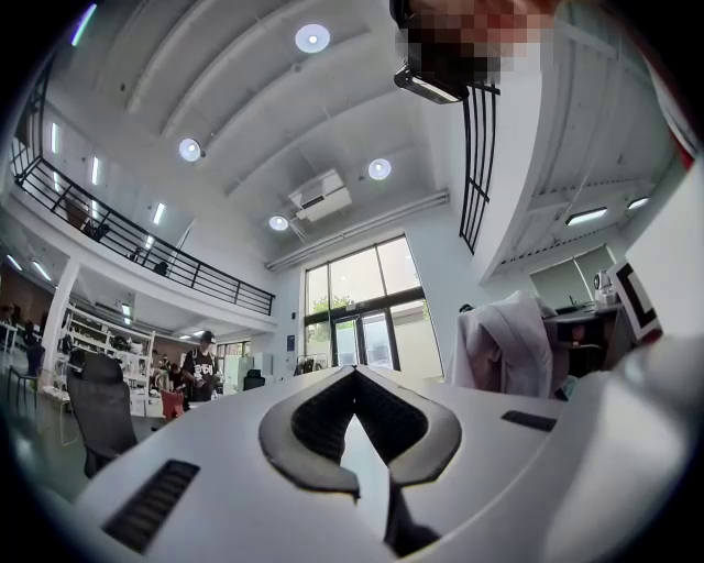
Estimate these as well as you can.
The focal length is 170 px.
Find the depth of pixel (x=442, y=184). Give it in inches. The camera is 132 inches from pixel (x=442, y=184).
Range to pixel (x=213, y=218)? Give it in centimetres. It's about 383 centimetres away.
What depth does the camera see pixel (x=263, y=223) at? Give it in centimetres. It's 518 centimetres away.
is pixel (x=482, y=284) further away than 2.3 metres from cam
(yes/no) yes
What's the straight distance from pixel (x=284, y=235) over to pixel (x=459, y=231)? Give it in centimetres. Somewhere around 545 centimetres.
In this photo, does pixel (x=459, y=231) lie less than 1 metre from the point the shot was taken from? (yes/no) no
